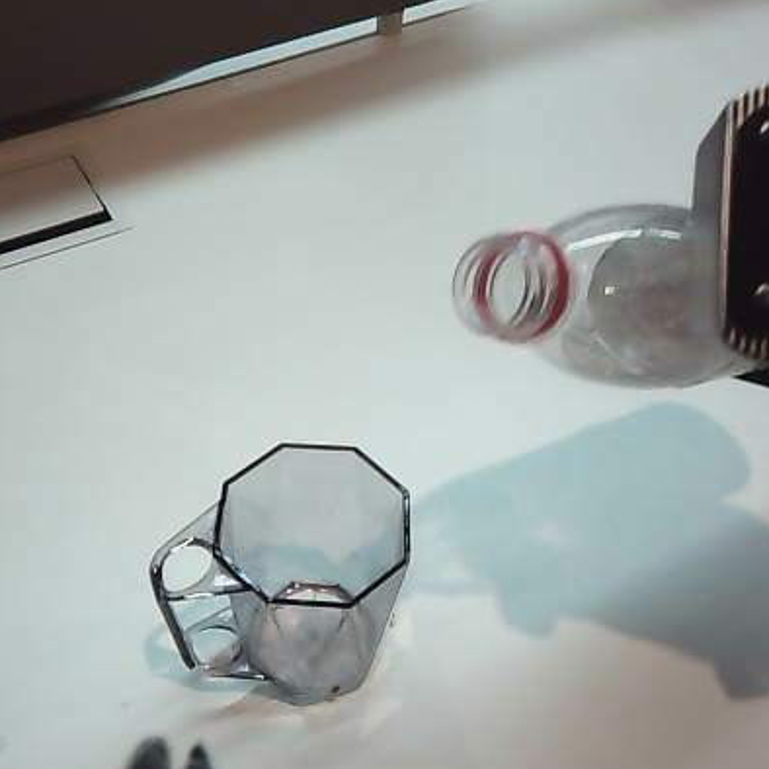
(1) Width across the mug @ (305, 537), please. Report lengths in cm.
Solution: 8.9
